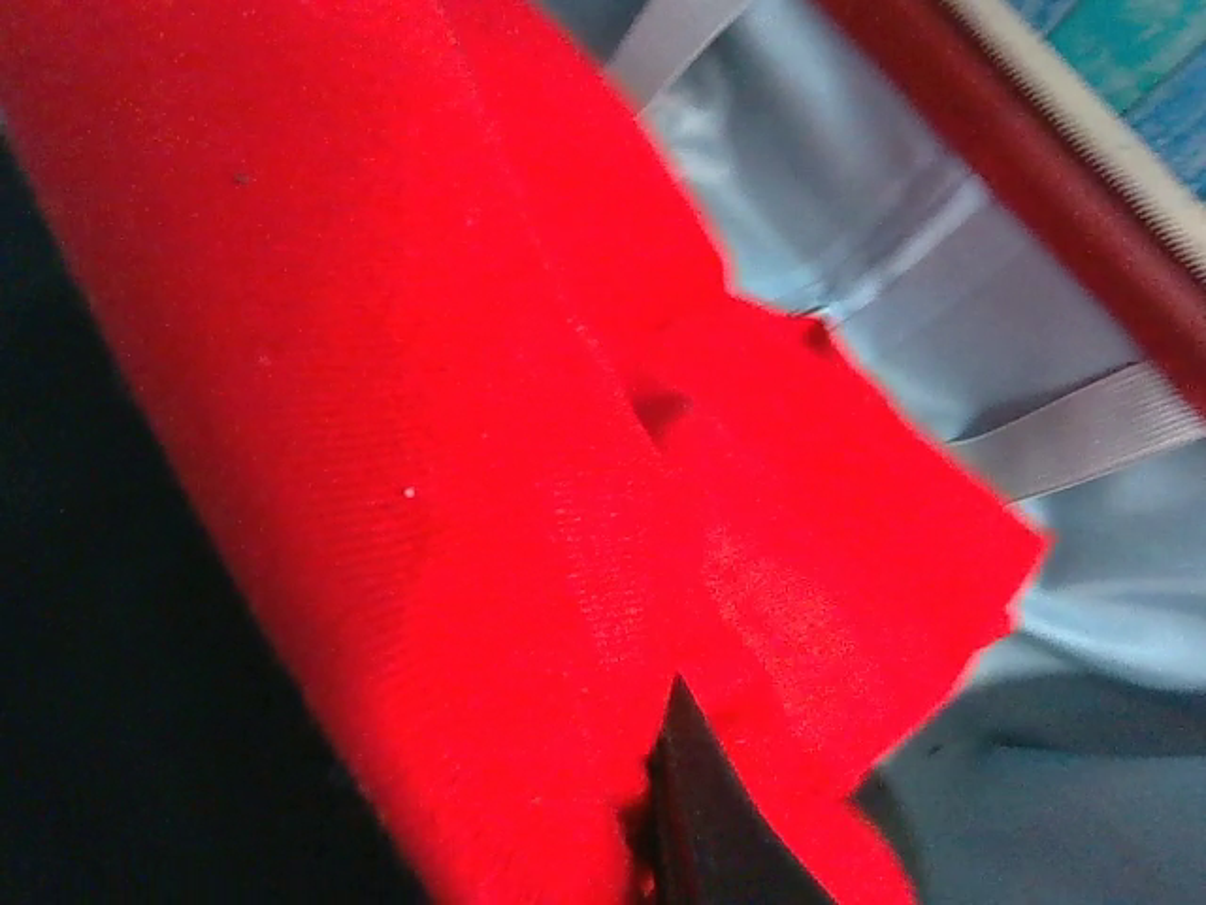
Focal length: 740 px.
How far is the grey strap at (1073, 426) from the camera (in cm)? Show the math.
Physical size ~ 2.2 cm
Endpoints: (1062, 397), (1094, 478)
Size in the image = sqrt((1094 - 1062)**2 + (478 - 397)**2) = 87 px
Depth = focal length * physical size / size in the image = 740 * 2.2 / 87 = 18.7 cm
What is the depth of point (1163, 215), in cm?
15.7
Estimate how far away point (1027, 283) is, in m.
0.175
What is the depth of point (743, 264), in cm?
22.9
